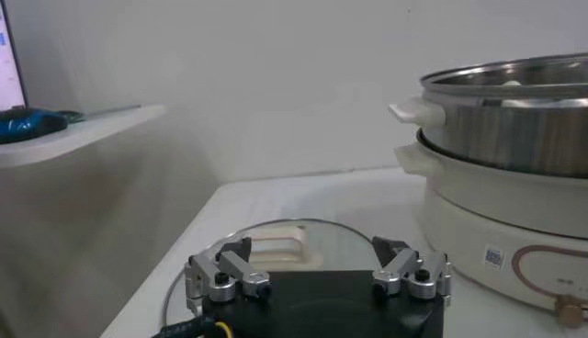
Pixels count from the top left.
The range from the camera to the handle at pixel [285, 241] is 37.6cm.
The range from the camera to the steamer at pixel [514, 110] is 24.7cm.
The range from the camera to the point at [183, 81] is 68.1cm.
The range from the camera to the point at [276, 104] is 68.2cm.
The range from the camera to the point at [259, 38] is 63.5cm.
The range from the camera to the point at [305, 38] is 62.8cm.
